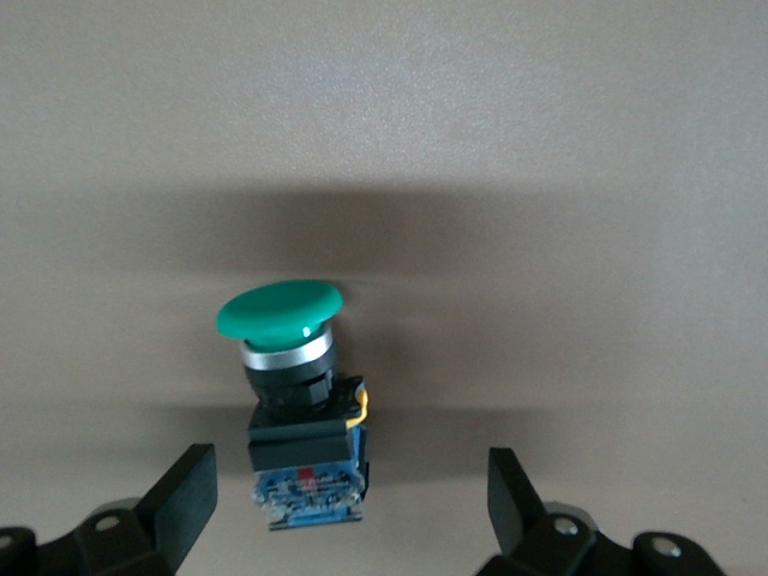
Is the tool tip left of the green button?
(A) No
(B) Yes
A
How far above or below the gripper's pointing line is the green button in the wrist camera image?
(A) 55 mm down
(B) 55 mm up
B
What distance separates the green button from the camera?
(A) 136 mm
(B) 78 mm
A
